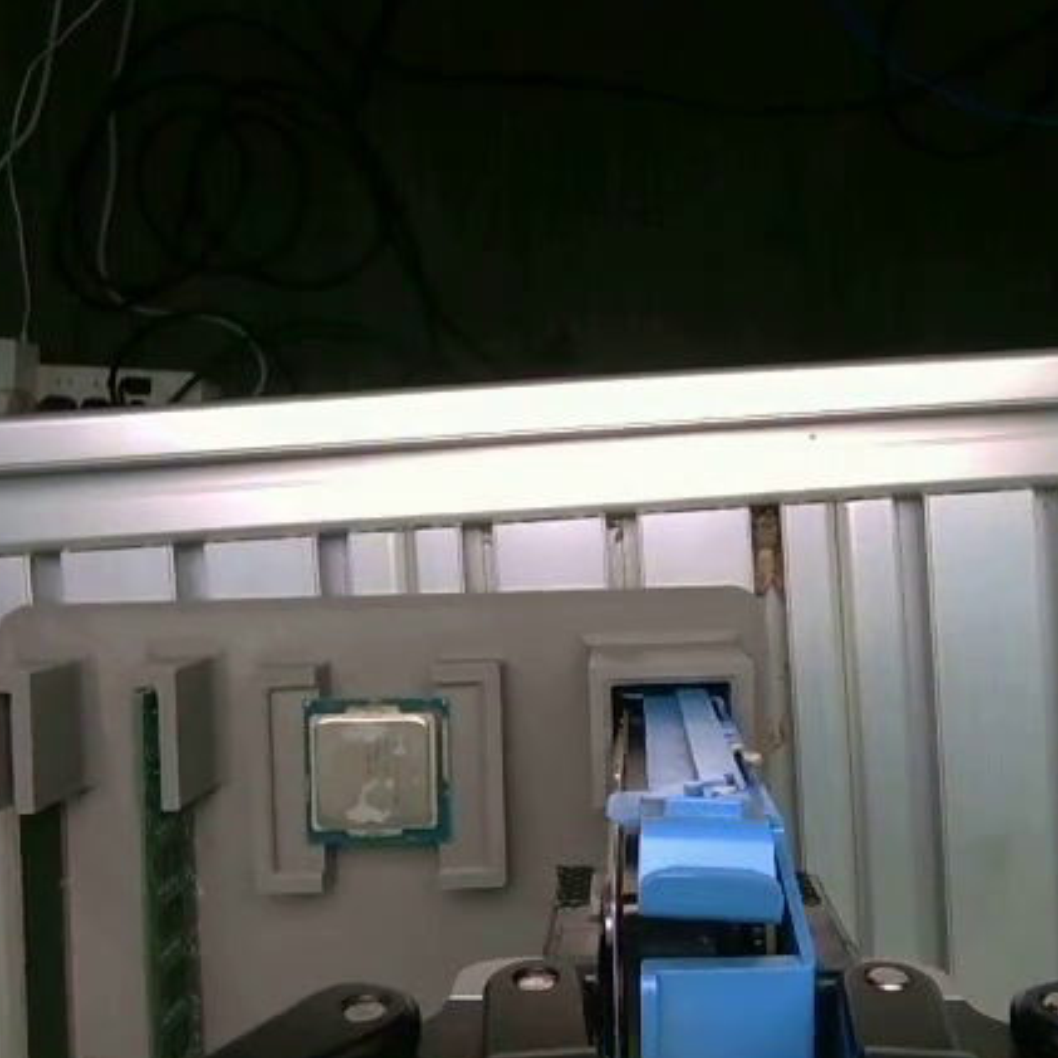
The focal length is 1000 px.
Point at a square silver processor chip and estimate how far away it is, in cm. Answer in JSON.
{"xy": [373, 752], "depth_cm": 25.4}
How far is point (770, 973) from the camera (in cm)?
11.1
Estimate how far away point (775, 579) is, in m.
0.281
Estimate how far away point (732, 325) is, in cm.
109.7
